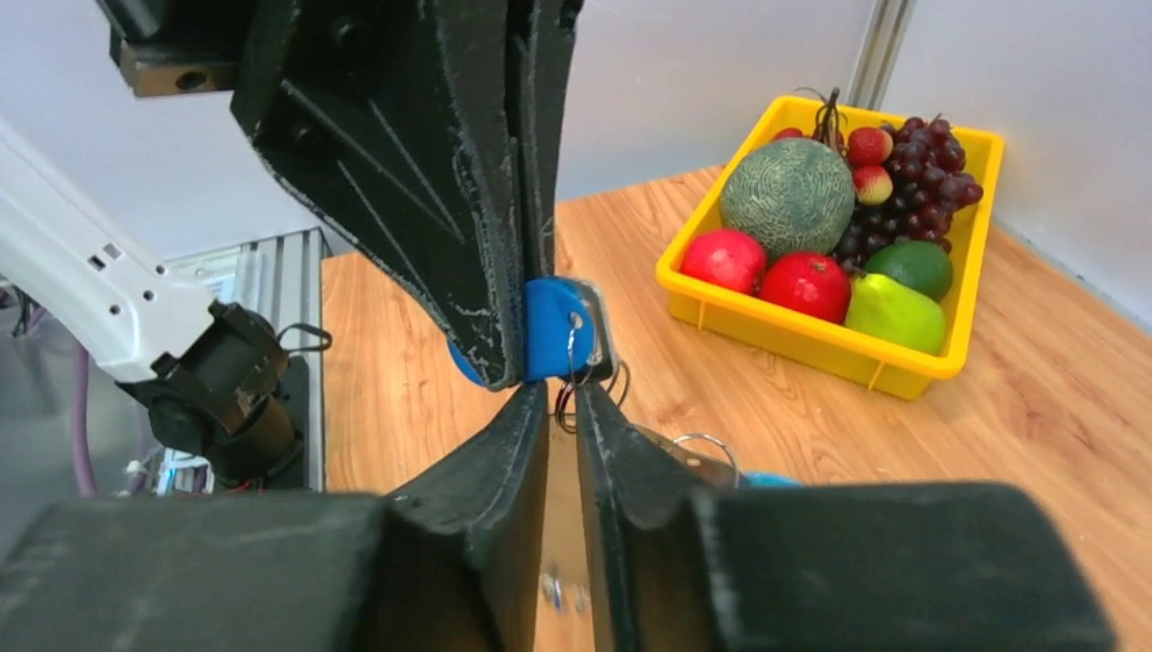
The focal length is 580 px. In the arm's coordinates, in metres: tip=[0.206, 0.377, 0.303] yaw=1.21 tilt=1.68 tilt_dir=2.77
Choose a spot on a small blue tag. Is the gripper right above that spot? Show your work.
Small blue tag: at (553, 302)
Going straight down, the gripper lands at: (546, 393)
Gap right in the image ≈ 0.005 m
Gap up in the image ≈ -0.004 m
Image right, in the arm's axes = (cos(yaw), sin(yaw)) = (cos(1.21), sin(1.21)) = (0.353, 0.936)
Image up, in the arm's axes = (-sin(yaw), cos(yaw)) = (-0.936, 0.353)
Move = gap right × image right + gap up × image up = 0.005 × (0.353, 0.936) + (-0.004) × (-0.936, 0.353) = (0.006, 0.003) m
New position = tip + move = (0.206, 0.377) + (0.006, 0.003) = (0.212, 0.380) m
Length of the move = √(0.006² + 0.003²) = 0.007 m
Lined up (within 0.02 m)? 0.007 < 0.02, so yes
